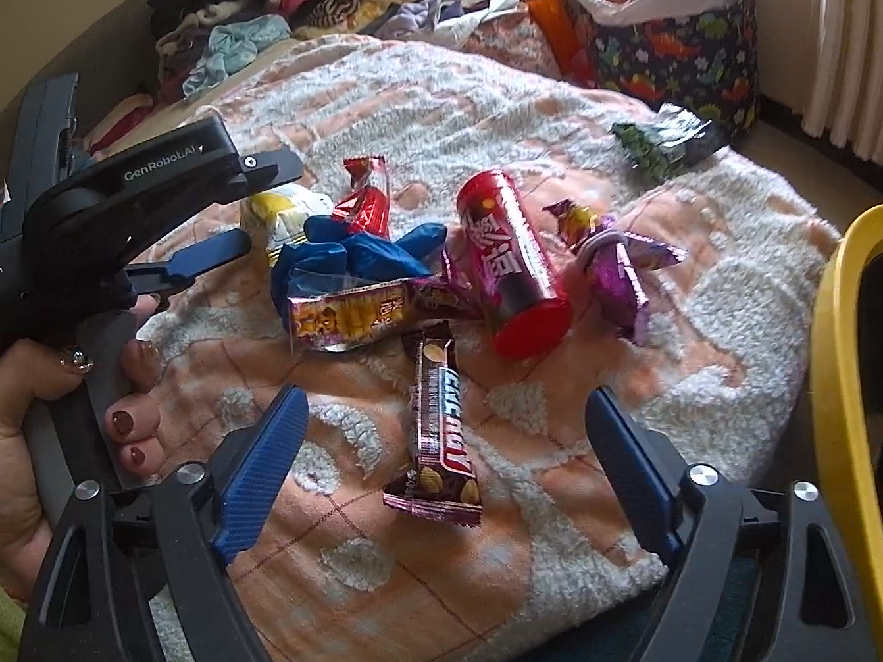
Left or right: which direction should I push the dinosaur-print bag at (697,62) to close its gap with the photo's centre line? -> left
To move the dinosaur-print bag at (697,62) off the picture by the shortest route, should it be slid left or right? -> right
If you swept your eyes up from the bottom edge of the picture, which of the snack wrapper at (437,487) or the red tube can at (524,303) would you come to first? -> the snack wrapper
